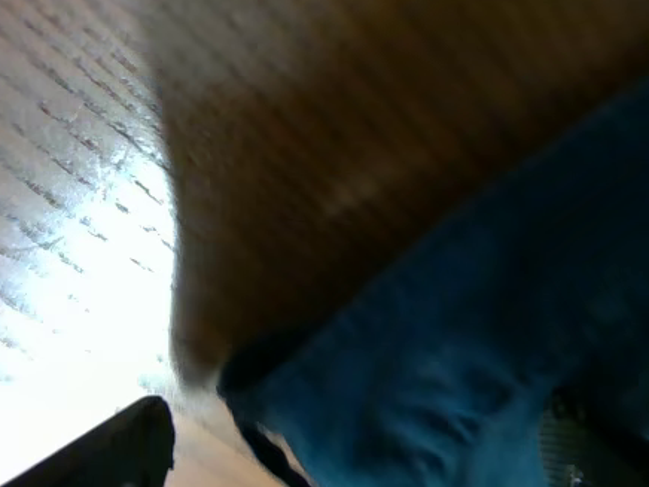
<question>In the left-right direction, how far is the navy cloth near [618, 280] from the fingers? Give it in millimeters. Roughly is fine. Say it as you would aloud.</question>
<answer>Right by forty-eight millimetres.</answer>
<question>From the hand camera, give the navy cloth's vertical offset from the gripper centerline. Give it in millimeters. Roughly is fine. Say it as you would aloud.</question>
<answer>Up by twenty-nine millimetres.</answer>
